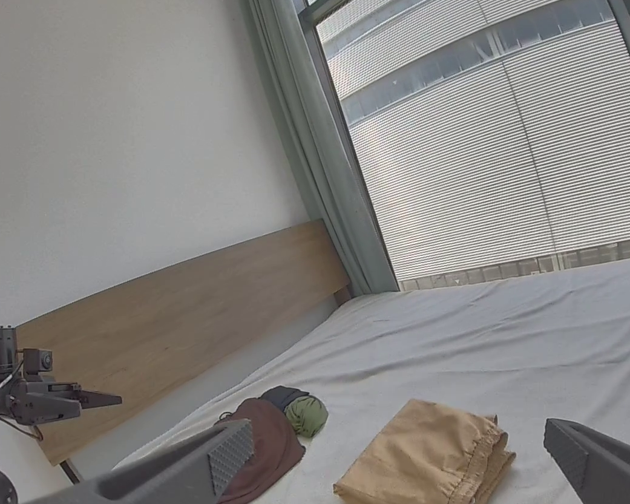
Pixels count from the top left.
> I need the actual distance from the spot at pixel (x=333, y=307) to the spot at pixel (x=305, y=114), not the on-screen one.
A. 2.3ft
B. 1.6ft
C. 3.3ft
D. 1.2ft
C.
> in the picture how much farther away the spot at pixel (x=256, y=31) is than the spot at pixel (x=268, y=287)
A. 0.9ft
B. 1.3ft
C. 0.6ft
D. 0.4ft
A.
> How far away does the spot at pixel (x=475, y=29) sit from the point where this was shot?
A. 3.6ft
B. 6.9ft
A.
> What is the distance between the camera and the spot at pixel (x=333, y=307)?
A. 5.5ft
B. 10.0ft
A.
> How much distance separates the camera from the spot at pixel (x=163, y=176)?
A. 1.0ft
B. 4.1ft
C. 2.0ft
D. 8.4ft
B.
